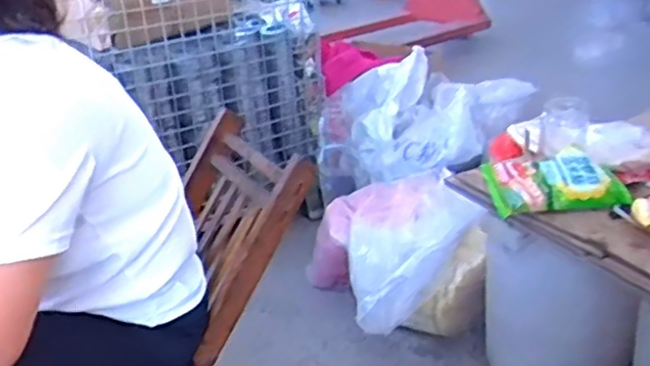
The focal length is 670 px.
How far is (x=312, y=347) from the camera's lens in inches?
63.03

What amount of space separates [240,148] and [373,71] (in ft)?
2.879

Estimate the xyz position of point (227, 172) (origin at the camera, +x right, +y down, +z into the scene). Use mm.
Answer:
(-177, -19, 1219)

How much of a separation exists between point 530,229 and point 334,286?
693mm

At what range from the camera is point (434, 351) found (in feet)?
5.076

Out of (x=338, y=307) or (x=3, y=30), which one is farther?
(x=338, y=307)

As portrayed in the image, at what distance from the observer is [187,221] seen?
102.2 centimetres

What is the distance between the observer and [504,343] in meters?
1.341

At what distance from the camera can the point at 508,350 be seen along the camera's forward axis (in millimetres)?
1345

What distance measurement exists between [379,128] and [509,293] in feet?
2.625

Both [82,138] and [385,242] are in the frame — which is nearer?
[82,138]

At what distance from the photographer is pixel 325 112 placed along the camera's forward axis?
1.991 meters

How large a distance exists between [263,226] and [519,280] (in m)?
0.516

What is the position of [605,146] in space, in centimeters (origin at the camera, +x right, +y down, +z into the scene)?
(53.3, -7.0, 127.8)

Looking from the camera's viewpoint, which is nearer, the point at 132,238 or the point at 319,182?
the point at 132,238

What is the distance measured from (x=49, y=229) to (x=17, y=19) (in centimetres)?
25.2

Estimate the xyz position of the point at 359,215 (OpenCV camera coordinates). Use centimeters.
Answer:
(8.5, 8.0, 165.1)

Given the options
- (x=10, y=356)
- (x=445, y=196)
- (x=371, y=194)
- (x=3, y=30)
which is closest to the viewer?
(x=10, y=356)

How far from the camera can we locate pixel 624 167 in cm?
123.9

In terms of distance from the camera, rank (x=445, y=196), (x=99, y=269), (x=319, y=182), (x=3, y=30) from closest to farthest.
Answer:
(x=3, y=30)
(x=99, y=269)
(x=445, y=196)
(x=319, y=182)

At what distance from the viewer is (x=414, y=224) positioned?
62.72 inches

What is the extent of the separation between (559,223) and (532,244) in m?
0.102

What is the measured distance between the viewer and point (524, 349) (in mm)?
1330
